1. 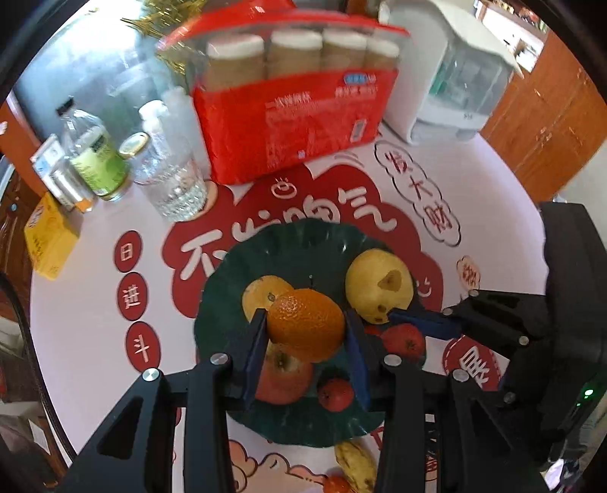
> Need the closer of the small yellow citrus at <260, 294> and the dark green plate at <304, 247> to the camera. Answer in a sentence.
Looking at the small yellow citrus at <260, 294> and the dark green plate at <304, 247>, the camera sits closer to the small yellow citrus.
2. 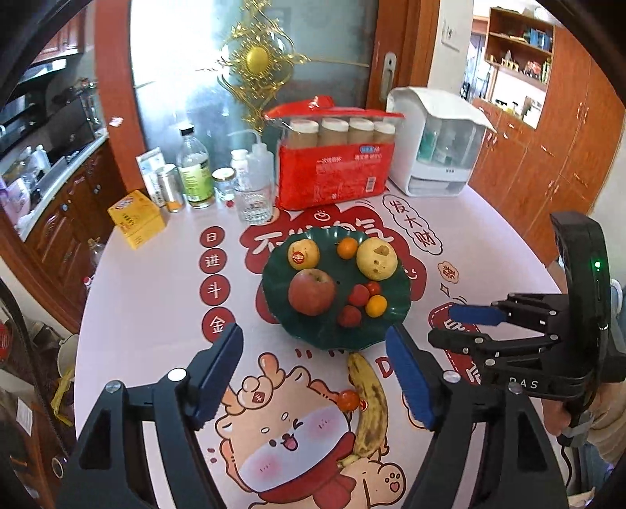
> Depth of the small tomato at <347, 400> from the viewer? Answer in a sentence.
The small tomato at <347, 400> appears at a camera distance of 26.0 cm.
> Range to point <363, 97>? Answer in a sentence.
Relative to the camera, point <363, 97> sits at a depth of 53.9 cm.
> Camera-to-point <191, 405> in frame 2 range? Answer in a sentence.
Looking through the camera, point <191, 405> in frame 2 is about 6.1 cm away.
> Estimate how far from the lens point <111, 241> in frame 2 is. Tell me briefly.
The camera depth at point <111, 241> in frame 2 is 44.0 cm.
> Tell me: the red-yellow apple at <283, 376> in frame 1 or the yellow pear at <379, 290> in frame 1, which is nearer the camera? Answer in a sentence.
Of the red-yellow apple at <283, 376> in frame 1 and the yellow pear at <379, 290> in frame 1, the lower depth value goes to the red-yellow apple.
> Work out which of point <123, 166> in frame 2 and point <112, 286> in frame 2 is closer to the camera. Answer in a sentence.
Checking point <123, 166> in frame 2 against point <112, 286> in frame 2, the one with less depth is point <112, 286> in frame 2.
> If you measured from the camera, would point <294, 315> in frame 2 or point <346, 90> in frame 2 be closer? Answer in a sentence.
Depth-wise, of point <294, 315> in frame 2 and point <346, 90> in frame 2, the nearer is point <294, 315> in frame 2.
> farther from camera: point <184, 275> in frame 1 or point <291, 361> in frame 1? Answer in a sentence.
Of point <184, 275> in frame 1 and point <291, 361> in frame 1, the one sitting further away is point <184, 275> in frame 1.
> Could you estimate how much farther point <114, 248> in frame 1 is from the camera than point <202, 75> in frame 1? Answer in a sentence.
The front-to-back separation from point <202, 75> in frame 1 back to point <114, 248> in frame 1 is 10.1 cm.
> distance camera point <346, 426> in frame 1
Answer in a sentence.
The range from the camera to point <346, 426> in frame 1 is 18.2 cm.
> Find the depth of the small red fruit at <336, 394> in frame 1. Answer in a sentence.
Measured from the camera, the small red fruit at <336, 394> in frame 1 is 18.3 cm away.
